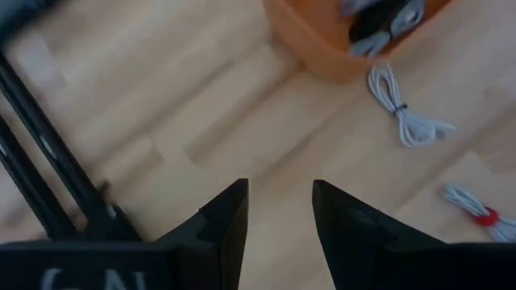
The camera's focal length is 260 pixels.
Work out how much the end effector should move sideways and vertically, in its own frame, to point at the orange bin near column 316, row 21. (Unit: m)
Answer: You'd move 0.065 meters right and 0.096 meters up.
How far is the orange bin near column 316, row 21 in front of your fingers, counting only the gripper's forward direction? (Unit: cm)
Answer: 29.0 centimeters from the fingertips.
